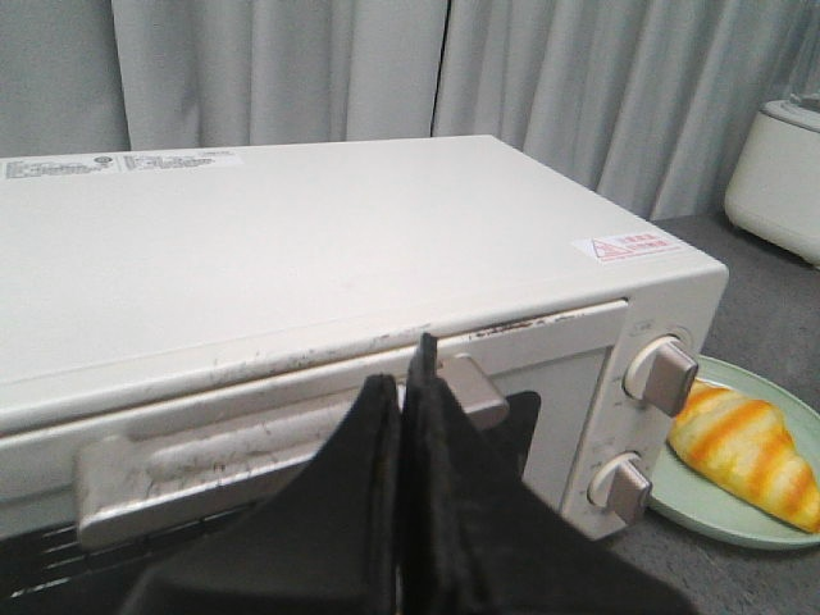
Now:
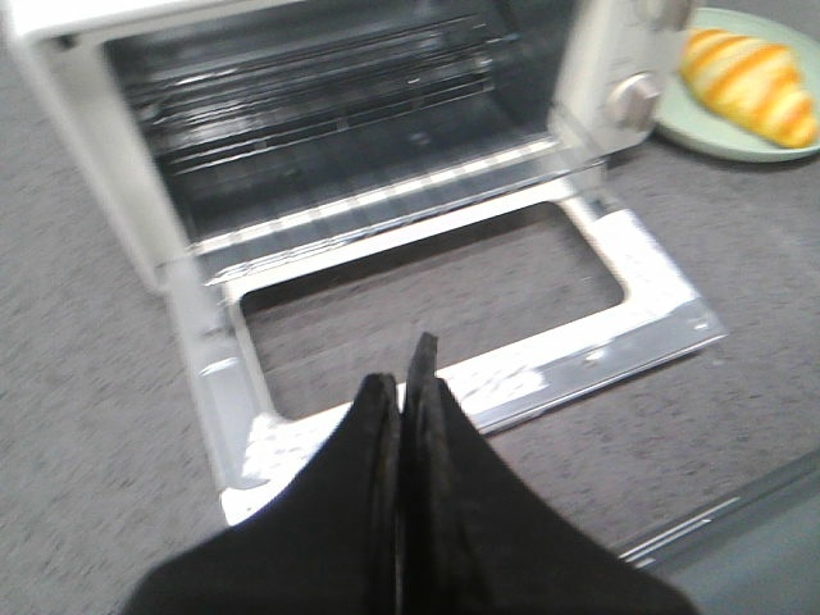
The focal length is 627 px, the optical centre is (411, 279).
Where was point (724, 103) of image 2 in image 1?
[714, 467]
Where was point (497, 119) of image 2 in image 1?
hidden
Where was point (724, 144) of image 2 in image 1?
[727, 526]
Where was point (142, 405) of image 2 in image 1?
out of view
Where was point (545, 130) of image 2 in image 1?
hidden
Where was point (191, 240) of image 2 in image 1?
out of view
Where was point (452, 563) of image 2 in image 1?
on the gripper
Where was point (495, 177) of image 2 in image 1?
hidden
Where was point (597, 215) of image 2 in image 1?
out of view
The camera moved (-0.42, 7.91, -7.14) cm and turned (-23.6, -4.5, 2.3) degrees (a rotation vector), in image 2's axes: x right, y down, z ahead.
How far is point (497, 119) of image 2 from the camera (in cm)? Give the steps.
Same point in image 1: hidden, so can't triangulate
Depth ≈ 46.7 cm
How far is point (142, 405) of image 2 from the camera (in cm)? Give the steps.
Same point in image 1: out of view, so can't triangulate
Depth ≈ 35.8 cm
